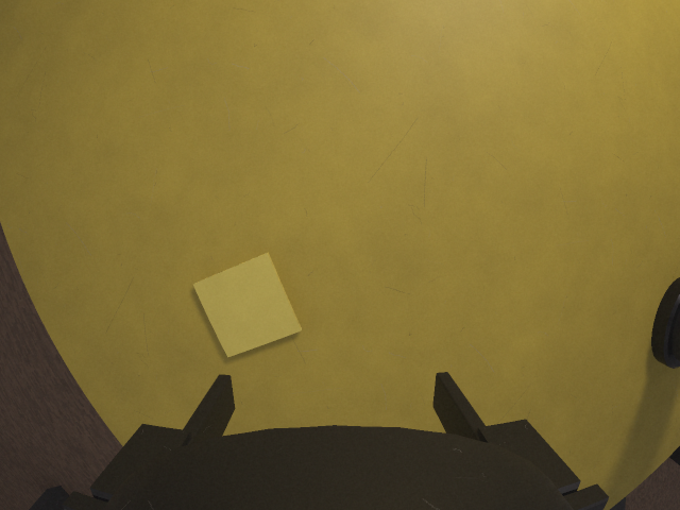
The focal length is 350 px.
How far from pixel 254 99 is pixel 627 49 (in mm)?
313

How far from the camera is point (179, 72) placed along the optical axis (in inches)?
7.45

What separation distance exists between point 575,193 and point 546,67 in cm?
9.4

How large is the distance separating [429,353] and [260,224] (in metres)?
0.135

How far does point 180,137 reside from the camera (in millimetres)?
195

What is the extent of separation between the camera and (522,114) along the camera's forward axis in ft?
0.665

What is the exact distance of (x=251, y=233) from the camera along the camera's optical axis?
0.674 ft

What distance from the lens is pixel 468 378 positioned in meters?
0.225

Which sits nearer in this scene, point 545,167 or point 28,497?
point 545,167

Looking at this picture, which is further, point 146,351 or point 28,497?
point 28,497

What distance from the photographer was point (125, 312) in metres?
0.208

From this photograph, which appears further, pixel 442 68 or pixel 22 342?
pixel 22 342

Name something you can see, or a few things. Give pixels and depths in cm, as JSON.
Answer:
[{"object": "tile", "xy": [248, 305], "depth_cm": 20.6}]

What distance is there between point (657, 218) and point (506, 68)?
189 mm

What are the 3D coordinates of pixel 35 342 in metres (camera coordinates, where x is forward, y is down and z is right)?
(1.045, 0.361, -1.255)

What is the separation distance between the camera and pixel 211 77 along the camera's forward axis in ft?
0.627

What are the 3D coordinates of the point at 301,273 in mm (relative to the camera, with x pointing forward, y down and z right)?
(210, 11, -23)

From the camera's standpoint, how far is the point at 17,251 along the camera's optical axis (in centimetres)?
19.7
